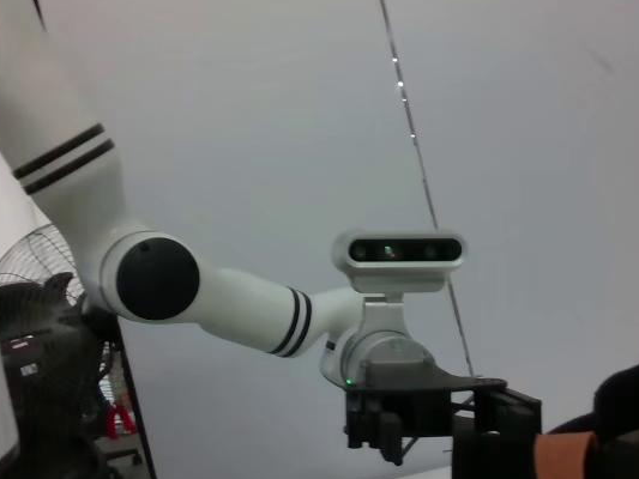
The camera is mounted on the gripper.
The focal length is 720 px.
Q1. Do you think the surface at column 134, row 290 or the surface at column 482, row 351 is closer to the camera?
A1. the surface at column 134, row 290

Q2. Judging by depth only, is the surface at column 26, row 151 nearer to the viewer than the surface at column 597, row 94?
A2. yes

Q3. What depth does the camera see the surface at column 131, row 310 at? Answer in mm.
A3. 506 mm

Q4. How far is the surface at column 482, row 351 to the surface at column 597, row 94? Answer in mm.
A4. 347 mm

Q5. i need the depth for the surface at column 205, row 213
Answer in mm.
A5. 900 mm

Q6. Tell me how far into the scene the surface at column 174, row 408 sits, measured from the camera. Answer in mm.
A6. 906 mm

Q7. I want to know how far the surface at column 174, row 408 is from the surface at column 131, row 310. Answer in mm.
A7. 435 mm

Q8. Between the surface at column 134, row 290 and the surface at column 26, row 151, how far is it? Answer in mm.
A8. 115 mm

